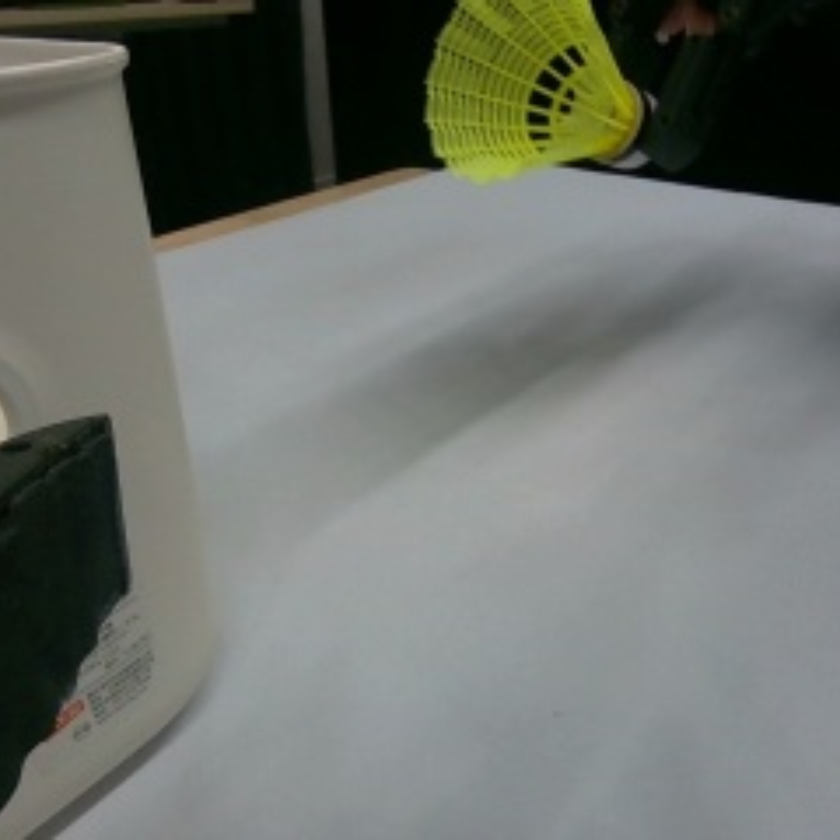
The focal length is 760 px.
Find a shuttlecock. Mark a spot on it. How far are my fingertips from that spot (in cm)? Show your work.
Where the fingertips would meet: pixel (492, 470), depth ≈ 11.4 cm
Shuttlecock: pixel (533, 99), depth ≈ 23.4 cm
Ahead = object depth - fingertip depth = 23.4 - 11.4 = 12.0 cm
Right of the fingertips ≈ 2.3 cm
Down from the fingertips ≈ -10.7 cm
Straight-line distance = √(ahead² + right² + down²) = √(12.0² + 2.3² + (-10.7)²) = 16.2 cm
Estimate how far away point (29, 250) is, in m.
0.126
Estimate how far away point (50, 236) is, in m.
0.129
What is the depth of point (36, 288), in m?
0.129
